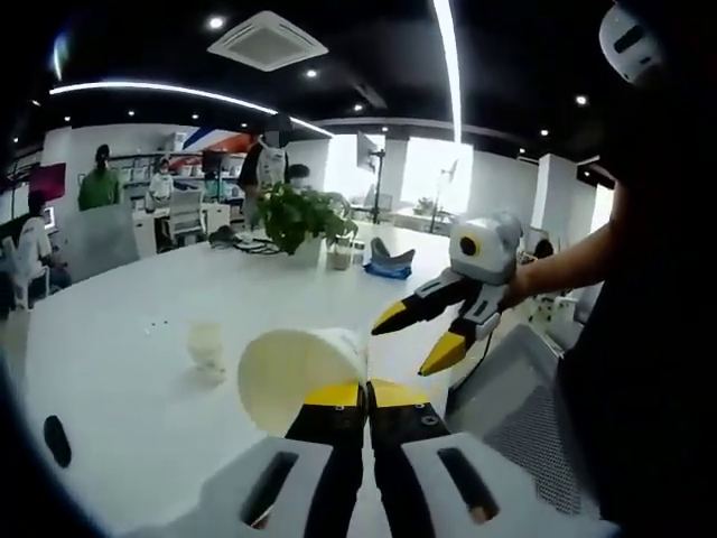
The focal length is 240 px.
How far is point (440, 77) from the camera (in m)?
2.685
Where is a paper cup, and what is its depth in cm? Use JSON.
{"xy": [285, 364], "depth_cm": 10.5}
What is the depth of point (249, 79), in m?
2.709
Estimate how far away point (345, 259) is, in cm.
88.8
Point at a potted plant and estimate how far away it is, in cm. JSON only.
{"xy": [297, 218], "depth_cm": 74.6}
